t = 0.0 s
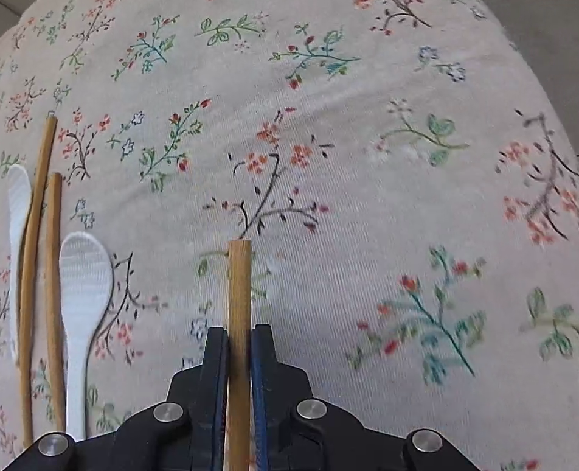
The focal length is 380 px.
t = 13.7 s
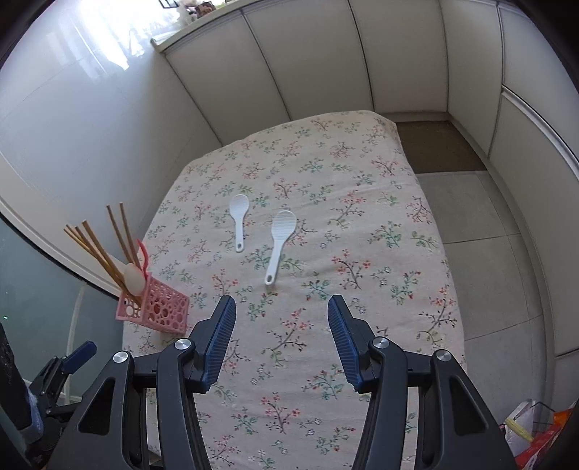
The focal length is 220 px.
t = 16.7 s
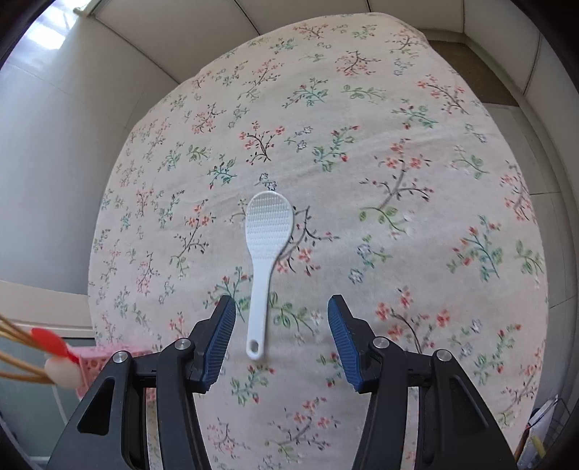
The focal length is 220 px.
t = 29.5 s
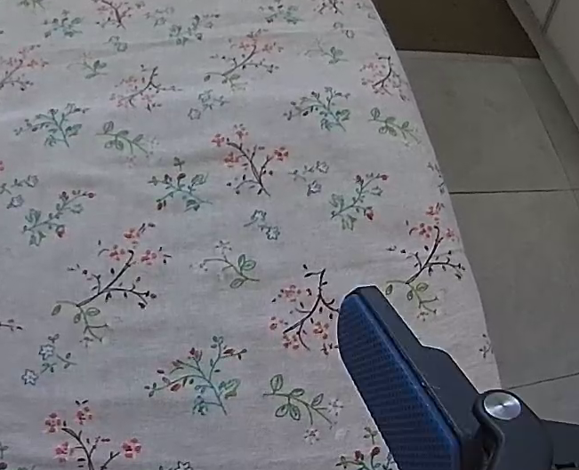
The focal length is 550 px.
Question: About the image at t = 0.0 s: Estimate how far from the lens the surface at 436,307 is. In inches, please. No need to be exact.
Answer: 5 in.

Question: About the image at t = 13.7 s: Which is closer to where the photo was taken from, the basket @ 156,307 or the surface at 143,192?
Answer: The basket @ 156,307.

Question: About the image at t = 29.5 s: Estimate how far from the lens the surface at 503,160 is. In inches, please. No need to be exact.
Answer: 34 in.

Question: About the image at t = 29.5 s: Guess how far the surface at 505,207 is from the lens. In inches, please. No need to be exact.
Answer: 32 in.

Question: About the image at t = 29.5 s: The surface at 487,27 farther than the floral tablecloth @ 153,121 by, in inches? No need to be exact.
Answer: 26 in.

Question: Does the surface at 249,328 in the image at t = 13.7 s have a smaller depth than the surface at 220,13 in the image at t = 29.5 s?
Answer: Yes.

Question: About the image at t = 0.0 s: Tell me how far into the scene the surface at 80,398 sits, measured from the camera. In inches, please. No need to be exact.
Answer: 6 in.

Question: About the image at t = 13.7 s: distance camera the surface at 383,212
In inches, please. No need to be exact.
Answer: 13 in.

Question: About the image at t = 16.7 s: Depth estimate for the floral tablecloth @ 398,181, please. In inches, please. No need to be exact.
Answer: 6 in.

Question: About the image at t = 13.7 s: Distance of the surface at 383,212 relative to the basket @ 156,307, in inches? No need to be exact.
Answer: 15 in.

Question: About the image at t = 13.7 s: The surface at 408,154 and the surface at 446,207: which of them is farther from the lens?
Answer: The surface at 408,154.

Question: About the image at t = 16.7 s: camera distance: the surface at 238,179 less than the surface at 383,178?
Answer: No.

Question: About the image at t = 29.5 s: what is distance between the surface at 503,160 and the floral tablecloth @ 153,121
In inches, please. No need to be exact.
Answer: 26 in.

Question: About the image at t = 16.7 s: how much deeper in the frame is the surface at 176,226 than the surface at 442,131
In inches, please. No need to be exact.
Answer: 4 in.

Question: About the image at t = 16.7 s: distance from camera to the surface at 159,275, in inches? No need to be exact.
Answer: 9 in.

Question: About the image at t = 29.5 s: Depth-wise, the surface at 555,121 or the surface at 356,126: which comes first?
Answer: The surface at 356,126.

